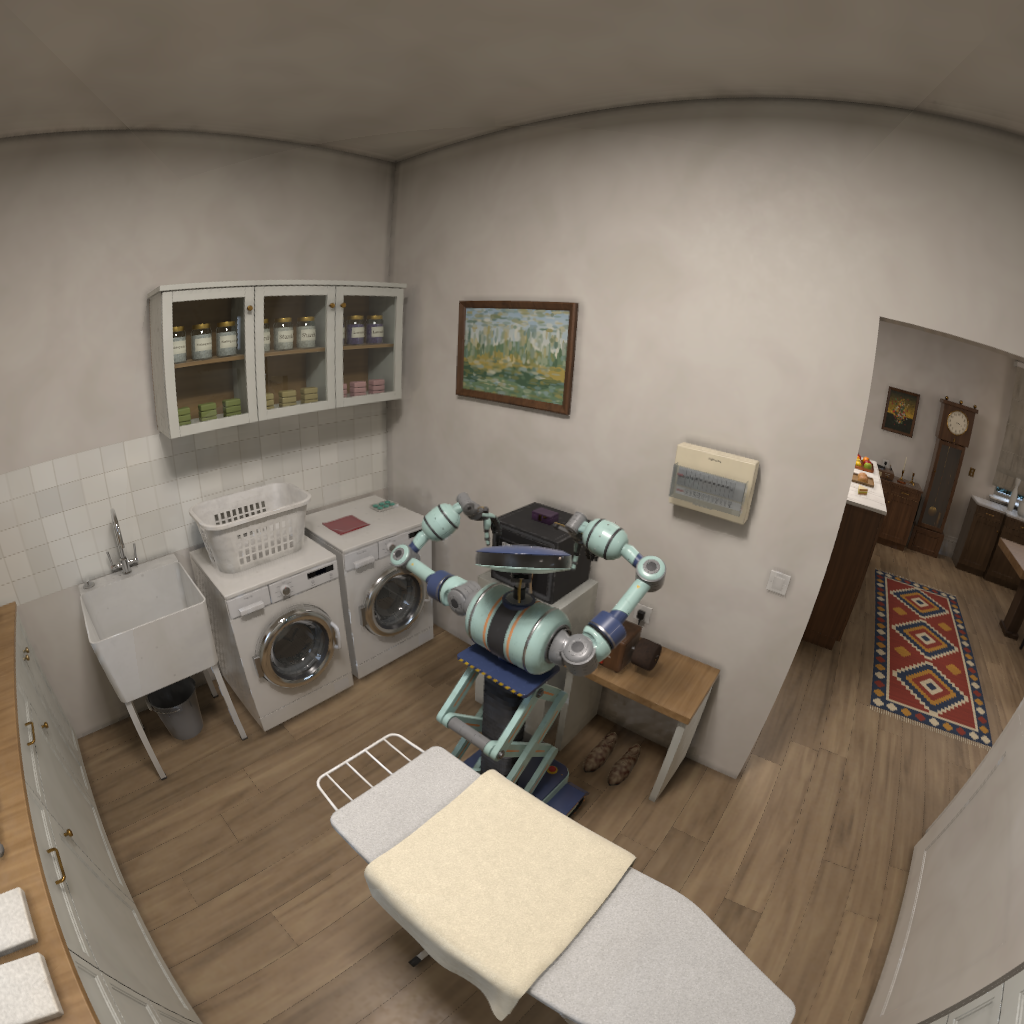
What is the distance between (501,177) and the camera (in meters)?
2.009

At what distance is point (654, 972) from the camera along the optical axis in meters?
0.627

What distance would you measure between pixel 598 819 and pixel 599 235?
2.520m

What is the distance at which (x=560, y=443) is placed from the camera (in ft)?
7.314

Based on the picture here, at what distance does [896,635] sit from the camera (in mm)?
3115

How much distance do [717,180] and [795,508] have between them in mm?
1275

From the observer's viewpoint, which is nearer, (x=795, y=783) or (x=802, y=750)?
(x=795, y=783)

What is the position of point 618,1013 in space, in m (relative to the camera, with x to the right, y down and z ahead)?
(0.196, 0.922, 0.549)

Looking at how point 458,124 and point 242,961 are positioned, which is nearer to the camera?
point 242,961

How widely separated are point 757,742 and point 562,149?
312.8 cm

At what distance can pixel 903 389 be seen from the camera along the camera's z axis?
4.612 m

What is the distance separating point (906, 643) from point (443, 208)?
14.929 feet

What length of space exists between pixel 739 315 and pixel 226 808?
2953mm

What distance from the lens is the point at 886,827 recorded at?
156.8 centimetres

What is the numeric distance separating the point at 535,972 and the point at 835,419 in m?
1.802

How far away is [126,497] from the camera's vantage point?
1.842 m

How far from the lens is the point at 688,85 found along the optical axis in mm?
1252

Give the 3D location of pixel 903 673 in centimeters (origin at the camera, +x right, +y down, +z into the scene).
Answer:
(287.4, 118.6, 266.5)

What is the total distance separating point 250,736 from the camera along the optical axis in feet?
6.911

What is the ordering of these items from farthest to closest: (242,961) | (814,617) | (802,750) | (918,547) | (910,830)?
(918,547)
(814,617)
(802,750)
(910,830)
(242,961)

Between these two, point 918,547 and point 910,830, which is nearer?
point 910,830

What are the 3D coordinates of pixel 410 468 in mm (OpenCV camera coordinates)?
(-625, -268, 2974)

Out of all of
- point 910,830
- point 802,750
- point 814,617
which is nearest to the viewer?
point 910,830
